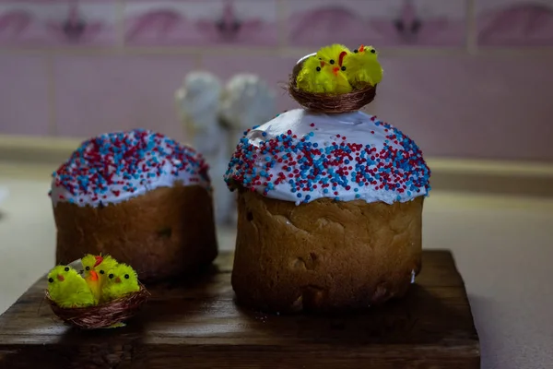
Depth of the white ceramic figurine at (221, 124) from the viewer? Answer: About 102.5 cm from the camera.
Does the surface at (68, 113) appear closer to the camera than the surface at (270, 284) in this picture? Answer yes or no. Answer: no
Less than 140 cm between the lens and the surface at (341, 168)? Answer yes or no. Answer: yes
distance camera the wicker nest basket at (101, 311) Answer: 69.1 cm.
